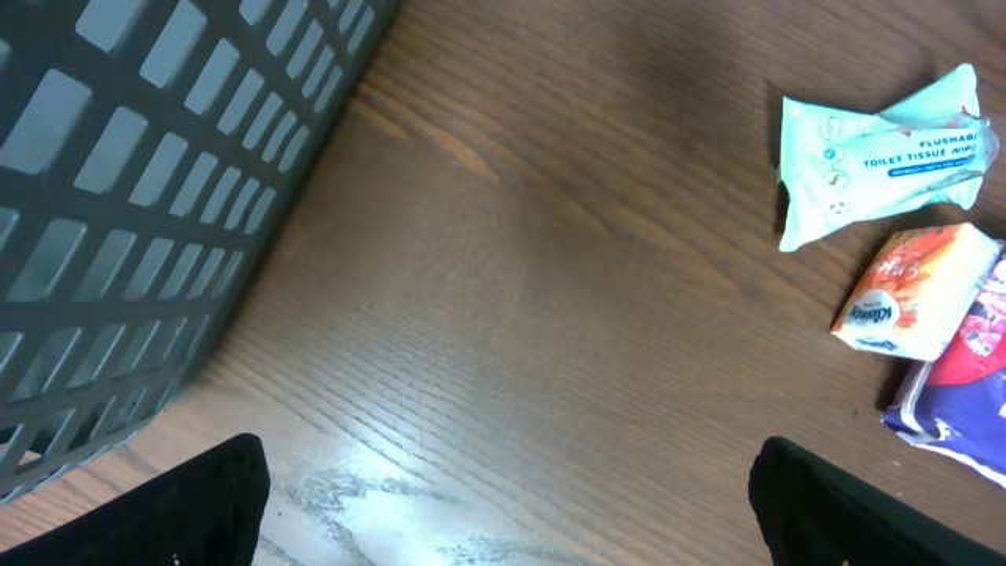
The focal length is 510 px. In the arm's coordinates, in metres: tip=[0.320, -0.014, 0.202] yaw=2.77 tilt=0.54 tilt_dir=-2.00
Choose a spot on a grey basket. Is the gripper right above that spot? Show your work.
Grey basket: at (173, 96)
Spot straight below the gripper: (492, 371)
Offset right in the image ≈ -0.105 m
Offset up in the image ≈ 0.099 m
Image right, in the arm's axes = (cos(yaw), sin(yaw)) = (cos(2.77), sin(2.77)) = (-0.932, 0.363)
Image up, in the arm's axes = (-sin(yaw), cos(yaw)) = (-0.363, -0.932)
Move = offset right * image right + offset up * image up = -0.105 * (-0.932, 0.363) + 0.099 * (-0.363, -0.932) = (0.062, -0.130) m
Target = tip + move = (0.320, -0.014) + (0.062, -0.130) = (0.382, -0.144) m
Length of the move = sqrt(0.062^2 + (-0.130)^2) = 0.144 m
Lined up (within 0.02 m)? 0.144 >= 0.02, so no
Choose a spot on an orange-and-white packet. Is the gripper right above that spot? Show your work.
Orange-and-white packet: at (917, 290)
Spot straight below the gripper: (492, 371)
Offset right in the image ≈ 0.223 m
Offset up in the image ≈ 0.048 m
Image right, in the arm's axes = (cos(yaw), sin(yaw)) = (cos(2.77), sin(2.77)) = (-0.932, 0.363)
Image up, in the arm's axes = (-sin(yaw), cos(yaw)) = (-0.363, -0.932)
Move = offset right * image right + offset up * image up = 0.223 * (-0.932, 0.363) + 0.048 * (-0.363, -0.932) = (-0.225, 0.036) m
Target = tip + move = (0.320, -0.014) + (-0.225, 0.036) = (0.095, 0.022) m
Length of the move = sqrt((-0.225)^2 + 0.036^2) = 0.228 m
Lined up (within 0.02 m)? 0.228 >= 0.02, so no
